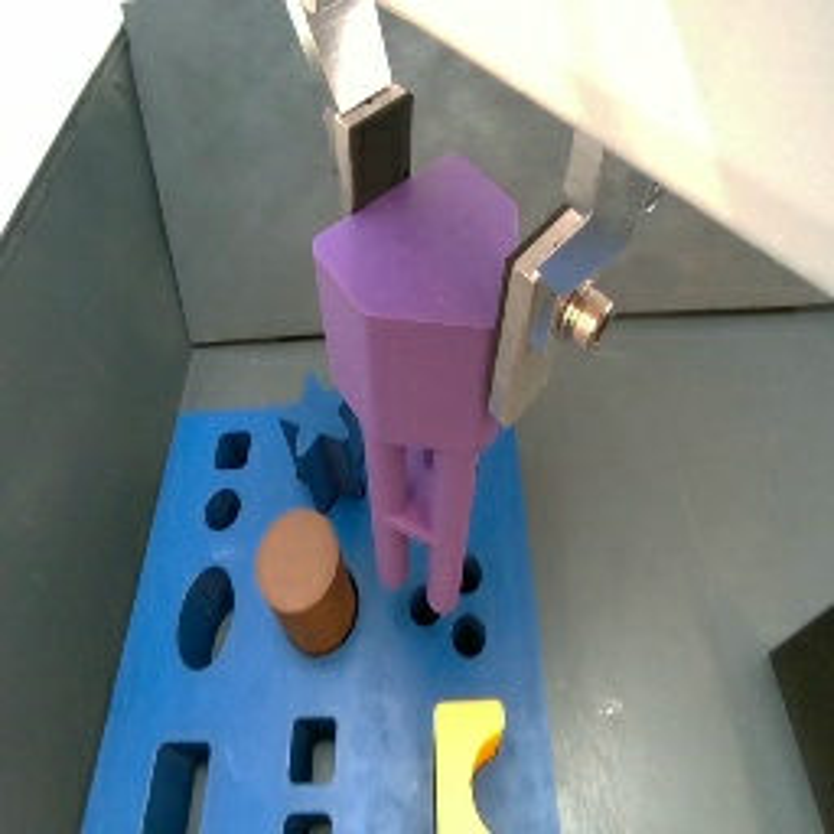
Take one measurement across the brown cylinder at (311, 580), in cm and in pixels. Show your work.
Actual size ≈ 3.6 cm
Edges: (271, 601), (343, 565)
Size in the image = sqrt((343 - 271)^2 + (601 - 565)^2) = 80 px
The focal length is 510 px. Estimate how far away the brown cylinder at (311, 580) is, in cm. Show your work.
Depth = focal length * actual size / size in the image = 510 * 3.6 / 80 = 22.9 cm
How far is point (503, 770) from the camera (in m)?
0.24
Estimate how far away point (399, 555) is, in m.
0.23
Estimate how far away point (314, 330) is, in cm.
44.0
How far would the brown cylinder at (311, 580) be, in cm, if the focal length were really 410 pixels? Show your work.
Depth = focal length * actual size / size in the image = 410 * 3.6 / 80 = 18.4 cm
